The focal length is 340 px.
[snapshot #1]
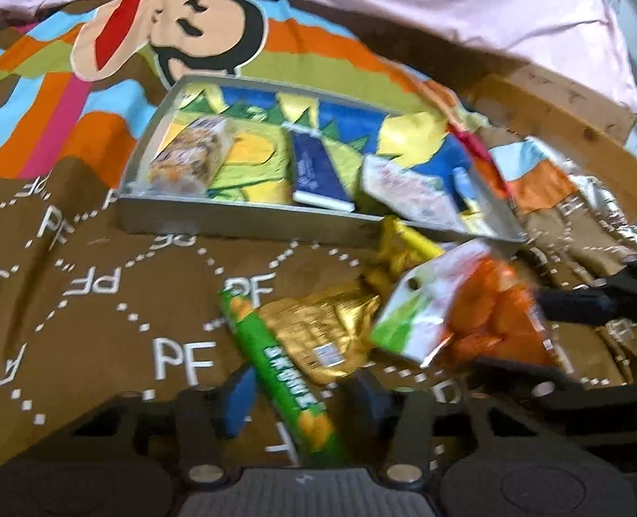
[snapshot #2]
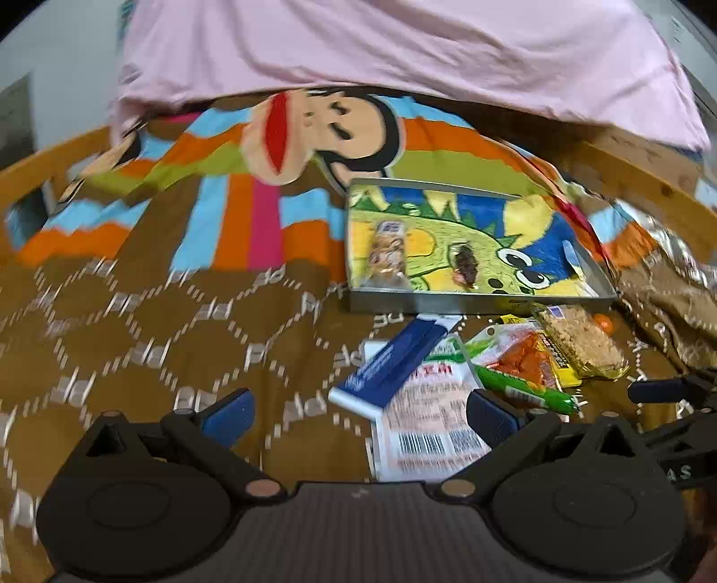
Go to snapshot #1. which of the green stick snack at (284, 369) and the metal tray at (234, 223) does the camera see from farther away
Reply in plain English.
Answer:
Looking at the green stick snack at (284, 369) and the metal tray at (234, 223), the one further back is the metal tray.
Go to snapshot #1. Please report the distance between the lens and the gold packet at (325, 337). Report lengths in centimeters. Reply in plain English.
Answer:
The z-distance from the camera to the gold packet at (325, 337) is 18.6 cm.
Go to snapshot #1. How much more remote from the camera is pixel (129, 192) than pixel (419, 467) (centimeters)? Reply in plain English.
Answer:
Relative to pixel (419, 467), pixel (129, 192) is further back by 14.3 cm.
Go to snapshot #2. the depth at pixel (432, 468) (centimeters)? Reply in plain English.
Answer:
Pixel (432, 468) sits 19.5 cm from the camera.
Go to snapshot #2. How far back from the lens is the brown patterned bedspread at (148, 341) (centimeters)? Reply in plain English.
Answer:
Looking through the camera, the brown patterned bedspread at (148, 341) is about 24.1 cm away.
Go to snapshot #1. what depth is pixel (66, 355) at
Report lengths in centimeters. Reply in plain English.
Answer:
Seen from the camera, pixel (66, 355) lies at a depth of 11.5 cm.
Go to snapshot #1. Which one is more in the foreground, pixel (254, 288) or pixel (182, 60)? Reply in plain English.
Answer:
Between pixel (254, 288) and pixel (182, 60), the one more in the foreground is pixel (254, 288).
